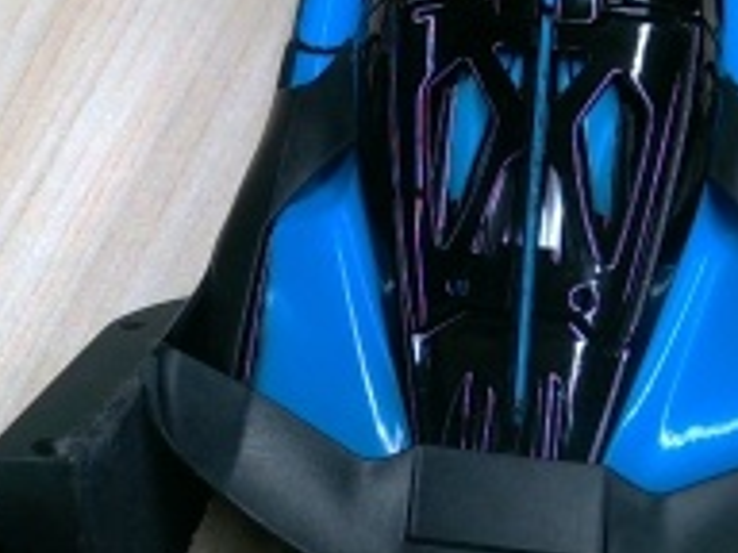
- line length pixel (328, 328) to pixel (347, 174) (centimeters): 1.6
- camera range to pixel (328, 328) (centimeters): 7.7
- 3D dist pixel (332, 539) to pixel (71, 178) (centimeters): 8.4
